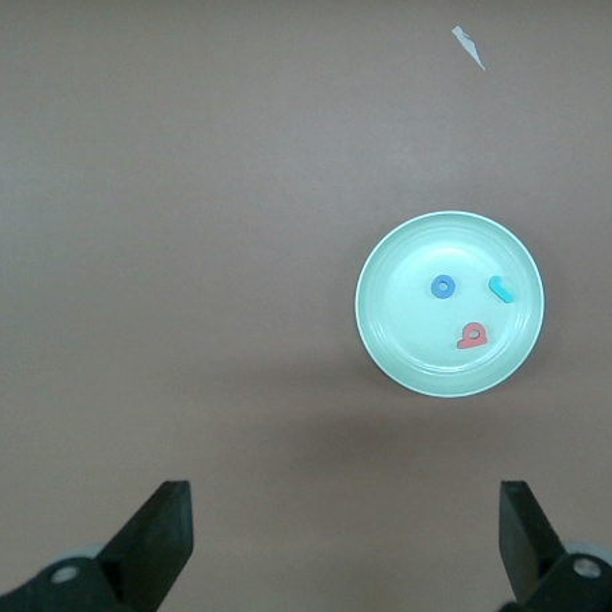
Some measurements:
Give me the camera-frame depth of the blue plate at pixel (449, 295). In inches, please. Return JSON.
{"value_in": 22}
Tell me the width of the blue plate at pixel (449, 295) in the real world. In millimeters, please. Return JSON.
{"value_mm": 196}
